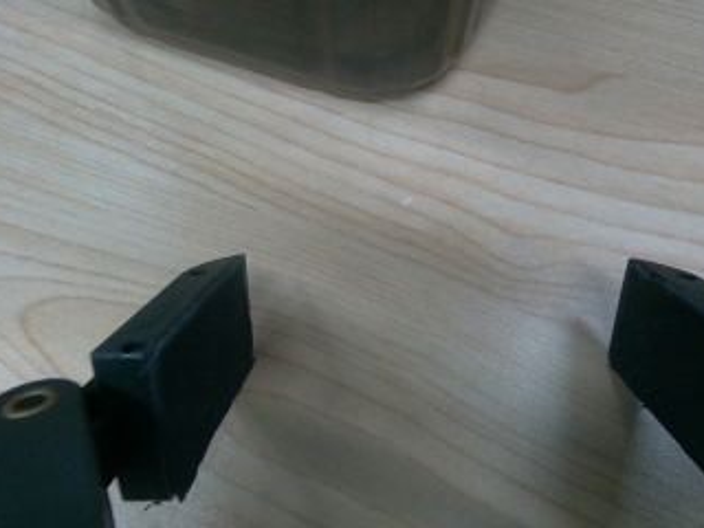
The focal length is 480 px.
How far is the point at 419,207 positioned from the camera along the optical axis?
119 mm

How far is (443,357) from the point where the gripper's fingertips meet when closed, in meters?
0.018

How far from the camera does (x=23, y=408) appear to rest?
0.199 feet

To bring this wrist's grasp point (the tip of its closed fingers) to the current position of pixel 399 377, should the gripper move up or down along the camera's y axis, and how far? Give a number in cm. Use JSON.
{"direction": "down", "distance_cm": 1.7}

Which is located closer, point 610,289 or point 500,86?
point 610,289

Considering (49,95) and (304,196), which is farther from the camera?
(49,95)

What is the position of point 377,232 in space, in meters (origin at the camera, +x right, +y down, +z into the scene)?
(0.006, -0.008, 0.116)

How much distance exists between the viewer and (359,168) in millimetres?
126

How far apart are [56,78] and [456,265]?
13.3 cm

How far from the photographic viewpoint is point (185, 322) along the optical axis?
0.226ft

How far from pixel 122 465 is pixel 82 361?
50 millimetres

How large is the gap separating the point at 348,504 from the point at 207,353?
0.040m

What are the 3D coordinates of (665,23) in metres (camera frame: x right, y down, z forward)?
(0.101, -0.078, 0.147)

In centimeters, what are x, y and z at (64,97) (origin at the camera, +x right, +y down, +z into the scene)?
(-8.4, -4.9, 14.5)

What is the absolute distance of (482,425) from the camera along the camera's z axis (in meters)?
0.093

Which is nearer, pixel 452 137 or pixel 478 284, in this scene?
pixel 478 284

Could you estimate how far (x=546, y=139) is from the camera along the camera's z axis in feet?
0.416

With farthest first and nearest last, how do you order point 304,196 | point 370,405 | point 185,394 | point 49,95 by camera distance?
1. point 49,95
2. point 304,196
3. point 370,405
4. point 185,394

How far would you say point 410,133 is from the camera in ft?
0.429

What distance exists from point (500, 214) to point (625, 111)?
5.3 cm

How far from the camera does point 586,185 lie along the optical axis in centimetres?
11.9

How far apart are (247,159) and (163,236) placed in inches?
1.16

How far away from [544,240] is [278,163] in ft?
0.232

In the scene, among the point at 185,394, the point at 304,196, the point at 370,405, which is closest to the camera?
the point at 185,394

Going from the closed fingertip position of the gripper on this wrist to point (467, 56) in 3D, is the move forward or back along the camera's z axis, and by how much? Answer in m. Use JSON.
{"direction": "forward", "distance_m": 0.033}

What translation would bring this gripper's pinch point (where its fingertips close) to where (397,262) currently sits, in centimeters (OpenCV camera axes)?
(-0.6, -0.7, 0.1)

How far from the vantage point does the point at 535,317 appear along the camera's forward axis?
103 mm
